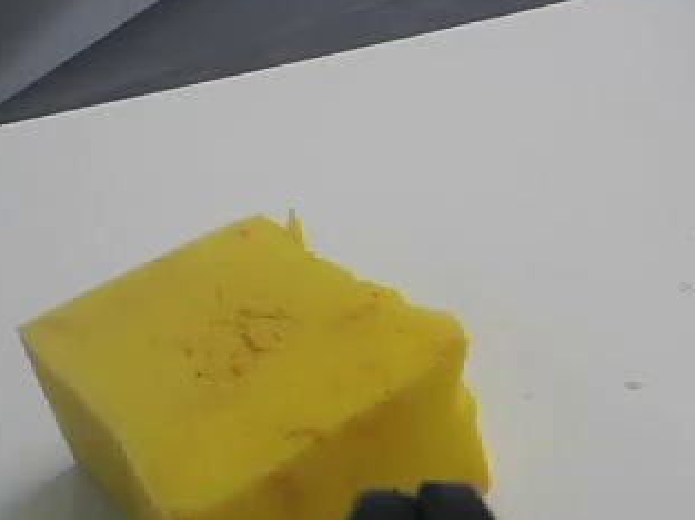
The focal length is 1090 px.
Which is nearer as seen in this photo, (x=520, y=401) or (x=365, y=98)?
(x=520, y=401)

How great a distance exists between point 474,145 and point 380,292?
9.15 inches

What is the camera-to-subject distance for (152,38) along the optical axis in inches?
49.80

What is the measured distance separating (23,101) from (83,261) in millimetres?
791

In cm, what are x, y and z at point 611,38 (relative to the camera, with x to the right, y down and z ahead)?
(15.4, -12.9, 63.9)

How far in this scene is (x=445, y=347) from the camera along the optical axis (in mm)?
318

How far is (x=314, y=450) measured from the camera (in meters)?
0.295

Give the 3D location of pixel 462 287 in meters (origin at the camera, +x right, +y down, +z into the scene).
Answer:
(0.048, 0.012, 0.453)

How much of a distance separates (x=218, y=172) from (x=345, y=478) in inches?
12.39

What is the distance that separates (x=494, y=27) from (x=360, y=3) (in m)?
0.629

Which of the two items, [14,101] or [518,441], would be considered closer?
[518,441]

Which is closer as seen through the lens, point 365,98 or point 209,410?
point 209,410

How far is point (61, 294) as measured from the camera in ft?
1.698

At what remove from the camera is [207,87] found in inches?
27.44

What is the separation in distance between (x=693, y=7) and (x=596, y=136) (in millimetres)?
165

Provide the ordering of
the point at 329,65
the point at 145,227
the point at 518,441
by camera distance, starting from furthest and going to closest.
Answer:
the point at 329,65, the point at 145,227, the point at 518,441

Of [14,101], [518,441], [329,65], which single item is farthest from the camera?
[14,101]

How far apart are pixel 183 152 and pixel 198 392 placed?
1.055ft

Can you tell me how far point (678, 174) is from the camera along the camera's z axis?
49.5cm

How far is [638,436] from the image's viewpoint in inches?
14.11

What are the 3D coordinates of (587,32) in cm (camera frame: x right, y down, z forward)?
(14.3, -13.5, 65.2)

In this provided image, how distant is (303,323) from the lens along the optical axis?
0.341 metres

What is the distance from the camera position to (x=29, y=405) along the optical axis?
0.447m
